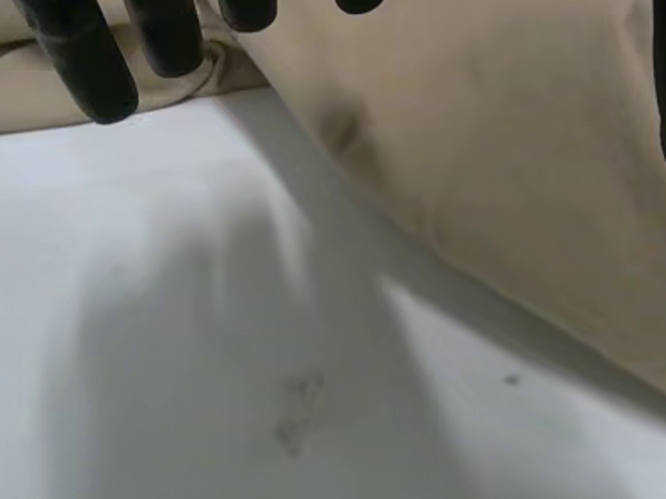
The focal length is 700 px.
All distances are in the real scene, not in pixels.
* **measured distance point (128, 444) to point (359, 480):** 80 mm.
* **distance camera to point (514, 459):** 229 mm.
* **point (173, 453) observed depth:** 236 mm.
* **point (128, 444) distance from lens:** 240 mm.
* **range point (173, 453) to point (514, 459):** 115 mm.
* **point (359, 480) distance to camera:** 226 mm.
